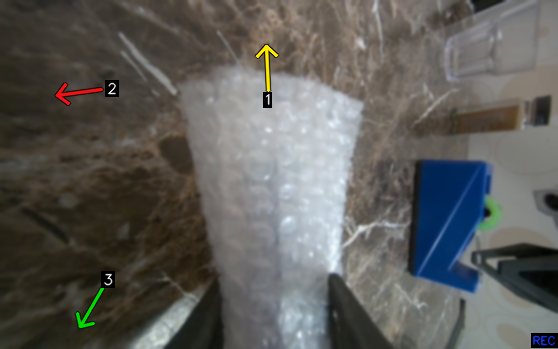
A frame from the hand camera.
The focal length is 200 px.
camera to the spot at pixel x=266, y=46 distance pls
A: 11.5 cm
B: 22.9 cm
A
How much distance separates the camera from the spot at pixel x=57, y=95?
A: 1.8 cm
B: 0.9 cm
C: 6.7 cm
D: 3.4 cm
C
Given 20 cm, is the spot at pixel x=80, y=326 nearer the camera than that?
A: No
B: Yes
B
